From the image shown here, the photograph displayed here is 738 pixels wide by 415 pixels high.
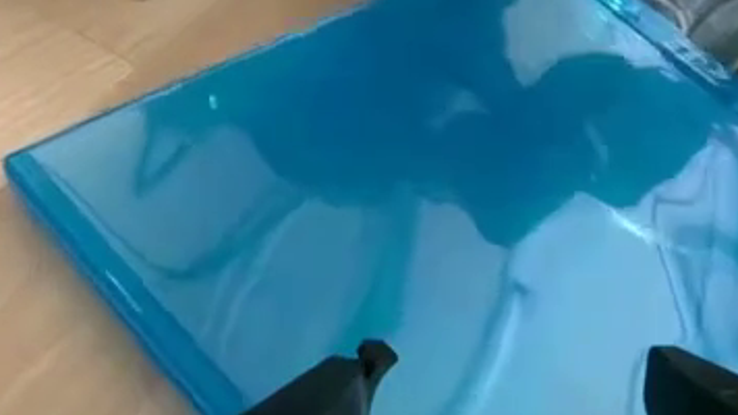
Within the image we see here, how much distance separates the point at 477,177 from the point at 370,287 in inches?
1.69

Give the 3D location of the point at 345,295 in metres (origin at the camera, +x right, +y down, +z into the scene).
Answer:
(-0.005, 0.019, 0.142)

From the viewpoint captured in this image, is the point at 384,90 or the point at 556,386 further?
the point at 384,90

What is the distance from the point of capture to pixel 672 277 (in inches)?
6.45

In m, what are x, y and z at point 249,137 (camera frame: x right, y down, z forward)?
(-0.026, -0.015, 0.157)

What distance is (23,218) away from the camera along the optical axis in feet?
0.447

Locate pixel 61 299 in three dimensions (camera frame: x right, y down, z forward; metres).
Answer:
(-0.056, 0.017, 0.129)

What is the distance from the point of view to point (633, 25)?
0.214m

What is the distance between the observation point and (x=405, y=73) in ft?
0.591

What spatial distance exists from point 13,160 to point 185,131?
1.30 inches

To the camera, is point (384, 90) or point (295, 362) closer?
point (295, 362)

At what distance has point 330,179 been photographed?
0.157 meters

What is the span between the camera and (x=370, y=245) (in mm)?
150

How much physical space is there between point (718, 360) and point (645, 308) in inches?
0.86

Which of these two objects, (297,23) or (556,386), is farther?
(297,23)

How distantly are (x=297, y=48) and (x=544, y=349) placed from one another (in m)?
0.096

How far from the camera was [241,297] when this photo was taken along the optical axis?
0.135 meters

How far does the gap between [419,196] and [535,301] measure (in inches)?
1.46

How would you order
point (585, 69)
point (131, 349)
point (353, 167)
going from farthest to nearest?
1. point (585, 69)
2. point (353, 167)
3. point (131, 349)

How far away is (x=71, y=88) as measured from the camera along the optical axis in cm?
15.6

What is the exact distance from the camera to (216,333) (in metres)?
0.130

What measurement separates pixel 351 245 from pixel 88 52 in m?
0.075

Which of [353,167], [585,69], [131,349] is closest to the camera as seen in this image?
[131,349]
